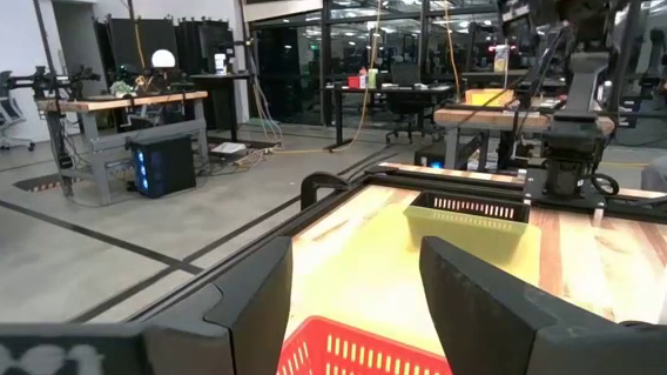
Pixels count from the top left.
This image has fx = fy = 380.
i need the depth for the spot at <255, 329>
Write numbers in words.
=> Seven centimetres.
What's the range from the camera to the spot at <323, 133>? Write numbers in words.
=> Five hundred sixty-six centimetres.
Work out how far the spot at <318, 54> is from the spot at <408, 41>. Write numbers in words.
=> One hundred twenty-five centimetres.
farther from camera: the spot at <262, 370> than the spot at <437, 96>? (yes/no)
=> No.
